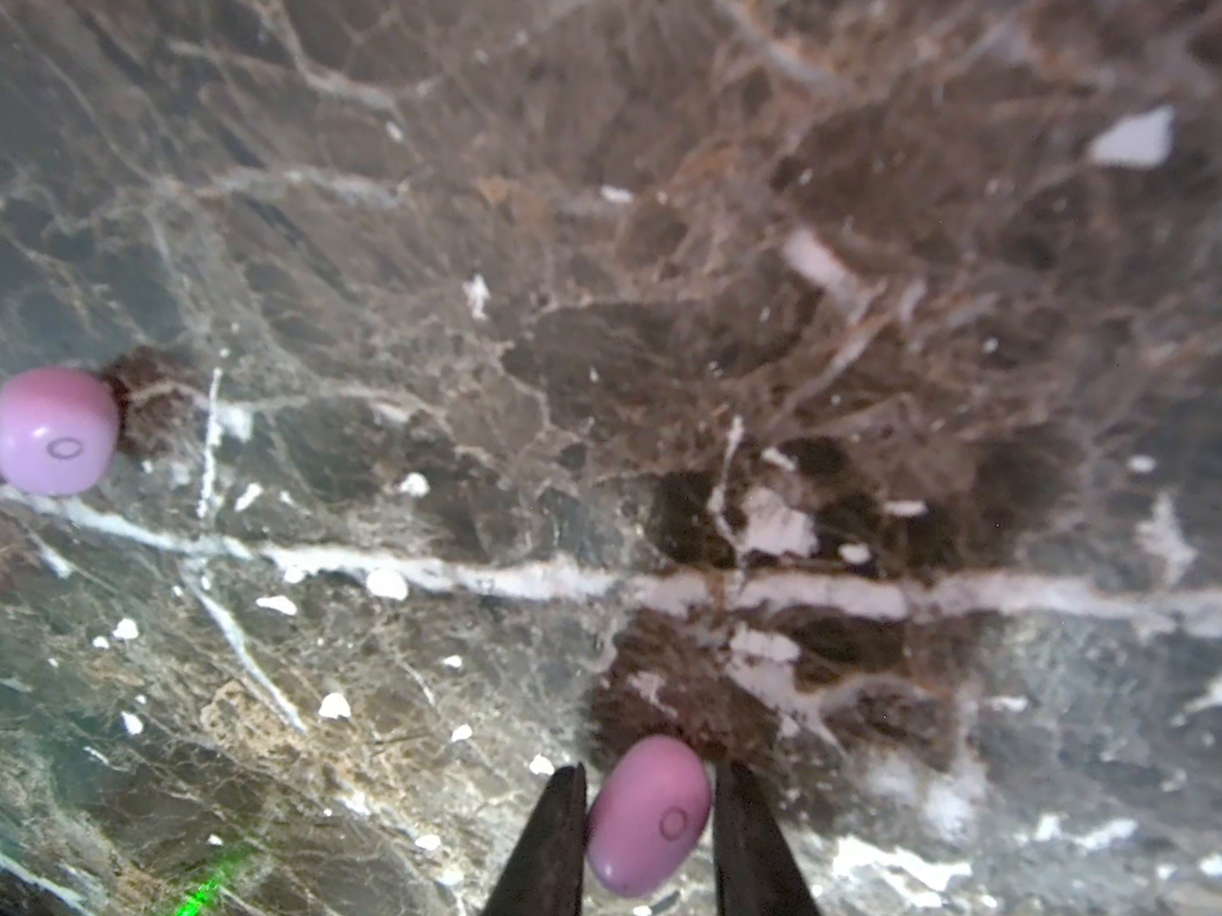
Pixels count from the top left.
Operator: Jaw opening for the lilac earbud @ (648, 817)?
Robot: 1.5 cm
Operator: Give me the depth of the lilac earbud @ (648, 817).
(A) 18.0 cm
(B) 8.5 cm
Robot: B
